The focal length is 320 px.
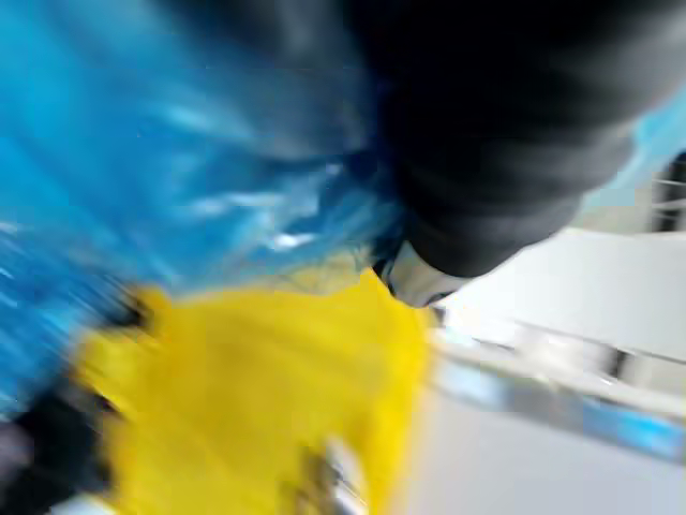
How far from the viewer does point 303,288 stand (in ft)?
0.357

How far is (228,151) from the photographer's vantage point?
6.4 centimetres

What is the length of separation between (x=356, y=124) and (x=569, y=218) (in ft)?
0.158

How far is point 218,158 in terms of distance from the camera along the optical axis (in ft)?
0.212

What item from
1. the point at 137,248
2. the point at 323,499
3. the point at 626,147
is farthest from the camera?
the point at 323,499

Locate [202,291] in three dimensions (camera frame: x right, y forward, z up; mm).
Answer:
(-43, 93, -7)

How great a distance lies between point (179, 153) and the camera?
0.063 metres

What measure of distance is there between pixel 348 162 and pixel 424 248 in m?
0.028

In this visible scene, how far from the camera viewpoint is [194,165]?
0.213 feet

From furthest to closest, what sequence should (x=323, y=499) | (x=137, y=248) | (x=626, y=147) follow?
(x=323, y=499) → (x=137, y=248) → (x=626, y=147)

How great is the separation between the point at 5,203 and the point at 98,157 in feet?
0.074

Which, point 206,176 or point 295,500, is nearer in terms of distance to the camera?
point 206,176

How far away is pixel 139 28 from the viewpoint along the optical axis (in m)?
0.050

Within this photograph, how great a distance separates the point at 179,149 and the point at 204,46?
0.061 ft

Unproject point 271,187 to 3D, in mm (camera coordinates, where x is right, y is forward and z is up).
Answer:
(-17, 70, 17)

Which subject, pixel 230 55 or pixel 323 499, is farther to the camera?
pixel 323 499

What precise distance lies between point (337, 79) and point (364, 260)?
48 millimetres

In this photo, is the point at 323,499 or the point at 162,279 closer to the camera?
the point at 162,279

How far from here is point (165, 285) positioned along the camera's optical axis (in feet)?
0.282

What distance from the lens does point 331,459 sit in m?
0.287

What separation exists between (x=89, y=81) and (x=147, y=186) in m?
0.019

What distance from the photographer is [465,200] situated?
63 mm

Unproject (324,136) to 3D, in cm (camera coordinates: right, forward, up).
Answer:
(-0.6, 6.6, 2.7)
